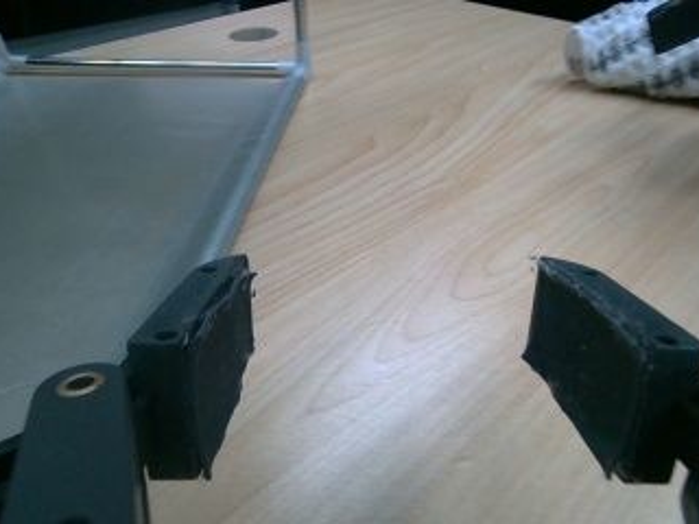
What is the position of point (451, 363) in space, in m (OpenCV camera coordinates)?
(0.037, 0.037, 0.171)

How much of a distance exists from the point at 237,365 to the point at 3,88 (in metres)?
0.428

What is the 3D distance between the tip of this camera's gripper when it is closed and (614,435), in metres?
0.055

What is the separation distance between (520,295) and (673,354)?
131mm

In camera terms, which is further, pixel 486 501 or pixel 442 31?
pixel 442 31

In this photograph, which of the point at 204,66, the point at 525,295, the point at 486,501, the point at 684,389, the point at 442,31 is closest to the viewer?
the point at 684,389

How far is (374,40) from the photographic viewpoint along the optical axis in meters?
0.460

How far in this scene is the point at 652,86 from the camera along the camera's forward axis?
0.327 m

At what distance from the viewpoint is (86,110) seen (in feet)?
1.150

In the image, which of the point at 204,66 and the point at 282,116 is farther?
the point at 204,66

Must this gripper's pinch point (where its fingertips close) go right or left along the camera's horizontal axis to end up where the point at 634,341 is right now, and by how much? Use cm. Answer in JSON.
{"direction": "right", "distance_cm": 3.3}

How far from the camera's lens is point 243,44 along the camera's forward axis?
45.8 centimetres

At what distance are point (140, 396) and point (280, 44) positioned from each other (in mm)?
450

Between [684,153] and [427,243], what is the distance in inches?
7.13

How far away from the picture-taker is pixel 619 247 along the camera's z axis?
0.709ft

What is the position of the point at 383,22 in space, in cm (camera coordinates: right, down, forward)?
(3.6, -25.4, 50.2)

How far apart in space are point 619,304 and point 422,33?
1.503ft

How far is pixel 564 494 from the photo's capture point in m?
0.135

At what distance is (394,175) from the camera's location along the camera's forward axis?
26.9cm

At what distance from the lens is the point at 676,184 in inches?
10.06

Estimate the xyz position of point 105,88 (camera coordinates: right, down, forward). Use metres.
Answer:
(-0.198, -0.141, 0.383)

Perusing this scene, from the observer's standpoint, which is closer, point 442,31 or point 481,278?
point 481,278

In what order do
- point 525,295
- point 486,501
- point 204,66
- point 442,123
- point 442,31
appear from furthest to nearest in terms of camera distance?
point 442,31 → point 204,66 → point 442,123 → point 525,295 → point 486,501

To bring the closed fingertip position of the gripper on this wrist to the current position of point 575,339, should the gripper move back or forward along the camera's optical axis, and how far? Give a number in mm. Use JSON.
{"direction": "back", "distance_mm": 28}

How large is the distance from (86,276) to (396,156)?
0.586 feet

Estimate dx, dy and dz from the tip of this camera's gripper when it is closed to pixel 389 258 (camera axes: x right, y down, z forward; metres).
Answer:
(0.009, -0.009, 0.101)

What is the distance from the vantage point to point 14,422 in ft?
0.513
